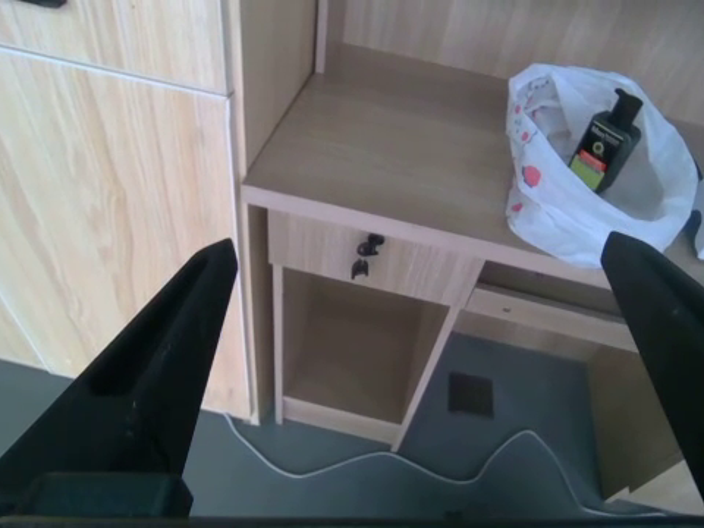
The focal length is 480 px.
Find the depth of the point at (30, 374). In m, please.

Roughly 0.961 metres.

Could you estimate how far the point at (527, 119) is from the camera, in m?

About 0.517 metres from the camera.

The point at (138, 500): more than 0.05 metres from the lens or not? Answer yes or no.

yes

distance from camera to the point at (519, 358), in m?

1.120 metres.

Tell me how far into the scene the point at (368, 209) sits, measured from the camera. In m, please.

The point at (368, 209) sits about 0.530 metres away.

In this picture, how far from the camera is the point at (313, 33), in m?

Around 0.672 metres.

Can you tell how far the point at (5, 489) is from the camera, in m?

Looks like 0.070 metres.

